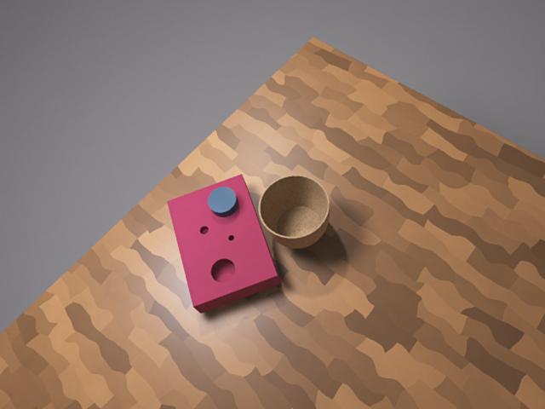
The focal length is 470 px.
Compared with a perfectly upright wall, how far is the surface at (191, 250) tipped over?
90°.
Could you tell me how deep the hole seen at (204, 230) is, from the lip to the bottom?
1.1 centimetres.
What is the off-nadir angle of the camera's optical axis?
29°.
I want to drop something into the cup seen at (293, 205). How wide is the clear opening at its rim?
9.5 centimetres.
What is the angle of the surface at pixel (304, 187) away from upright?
7°.
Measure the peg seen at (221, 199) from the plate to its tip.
1.6 centimetres.
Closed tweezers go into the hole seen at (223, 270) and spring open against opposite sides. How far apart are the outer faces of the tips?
3.6 centimetres.
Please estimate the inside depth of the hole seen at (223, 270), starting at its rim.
1.9 centimetres.
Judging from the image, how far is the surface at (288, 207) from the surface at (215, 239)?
12.5 centimetres.
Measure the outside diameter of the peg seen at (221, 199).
4.3 centimetres.
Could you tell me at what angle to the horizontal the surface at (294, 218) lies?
0°.
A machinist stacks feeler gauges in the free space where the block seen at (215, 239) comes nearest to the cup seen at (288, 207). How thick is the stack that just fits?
0.7 centimetres.
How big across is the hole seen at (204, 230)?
1.3 centimetres.
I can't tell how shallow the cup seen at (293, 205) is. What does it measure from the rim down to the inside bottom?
7.0 centimetres.
